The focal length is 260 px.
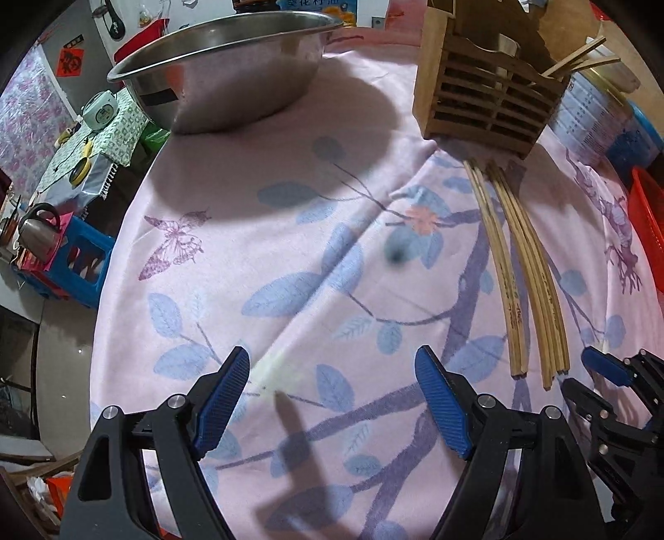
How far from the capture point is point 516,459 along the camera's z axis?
0.110m

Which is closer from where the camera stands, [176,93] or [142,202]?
[176,93]

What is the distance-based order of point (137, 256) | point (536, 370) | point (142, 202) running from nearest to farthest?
point (536, 370), point (137, 256), point (142, 202)

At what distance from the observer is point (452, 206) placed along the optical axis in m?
0.185

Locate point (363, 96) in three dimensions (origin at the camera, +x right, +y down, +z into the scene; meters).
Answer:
(0.037, -0.229, 0.252)

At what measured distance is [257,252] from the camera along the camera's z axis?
17.1 cm

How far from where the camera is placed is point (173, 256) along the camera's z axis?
17.1 cm

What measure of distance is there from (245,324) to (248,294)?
0.020m

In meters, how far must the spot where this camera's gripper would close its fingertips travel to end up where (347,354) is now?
0.018

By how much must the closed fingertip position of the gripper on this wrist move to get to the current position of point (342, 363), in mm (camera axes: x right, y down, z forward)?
(5, 12, 13)

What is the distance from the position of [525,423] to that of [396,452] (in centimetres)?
8.5

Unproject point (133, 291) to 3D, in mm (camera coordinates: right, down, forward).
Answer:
(-160, 7, 157)

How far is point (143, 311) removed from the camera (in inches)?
6.02

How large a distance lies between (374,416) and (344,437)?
0.022m

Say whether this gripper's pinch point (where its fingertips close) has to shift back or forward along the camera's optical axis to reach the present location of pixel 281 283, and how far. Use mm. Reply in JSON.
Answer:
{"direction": "forward", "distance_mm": 32}

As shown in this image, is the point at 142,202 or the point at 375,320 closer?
the point at 375,320

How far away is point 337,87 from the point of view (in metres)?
0.261

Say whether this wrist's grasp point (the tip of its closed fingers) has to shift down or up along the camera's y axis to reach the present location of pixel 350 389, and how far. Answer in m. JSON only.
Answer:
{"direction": "down", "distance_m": 0.027}

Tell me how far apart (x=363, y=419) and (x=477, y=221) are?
170mm

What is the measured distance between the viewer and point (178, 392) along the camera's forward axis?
0.133 meters

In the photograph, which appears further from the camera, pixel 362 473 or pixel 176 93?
pixel 176 93

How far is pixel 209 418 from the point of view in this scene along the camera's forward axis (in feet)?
0.228

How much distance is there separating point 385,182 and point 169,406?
203mm

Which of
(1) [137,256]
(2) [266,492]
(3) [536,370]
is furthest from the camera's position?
(1) [137,256]

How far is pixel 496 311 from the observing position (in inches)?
6.01

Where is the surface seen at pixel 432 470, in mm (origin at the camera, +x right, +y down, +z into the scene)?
(60, 113, 116)

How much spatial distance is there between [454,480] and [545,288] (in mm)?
161
